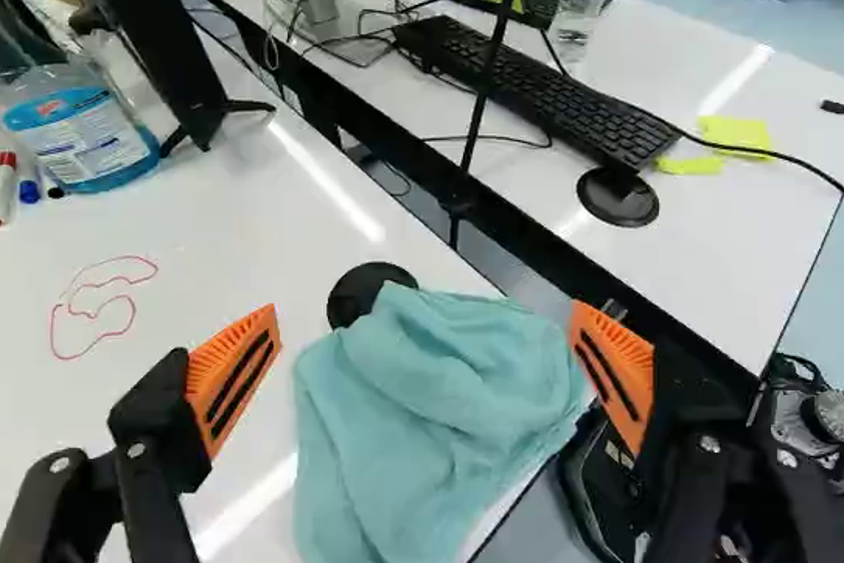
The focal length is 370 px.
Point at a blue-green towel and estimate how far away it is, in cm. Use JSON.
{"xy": [429, 403], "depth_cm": 25.8}
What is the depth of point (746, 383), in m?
0.311
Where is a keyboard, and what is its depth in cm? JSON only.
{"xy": [613, 131], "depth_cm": 45.0}
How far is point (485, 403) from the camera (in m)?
0.251
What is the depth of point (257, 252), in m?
0.385
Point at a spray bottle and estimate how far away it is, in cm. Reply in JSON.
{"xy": [45, 95], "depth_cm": 34.5}
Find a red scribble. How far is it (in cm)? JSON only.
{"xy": [73, 290], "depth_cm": 35.8}
